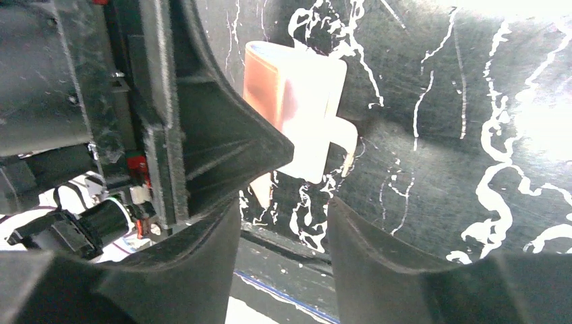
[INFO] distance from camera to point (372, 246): 3 in
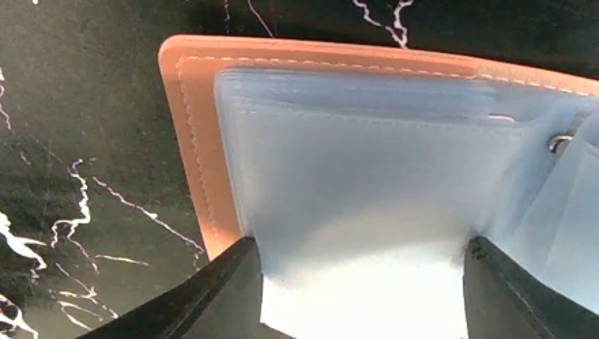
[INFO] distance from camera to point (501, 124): 4 in
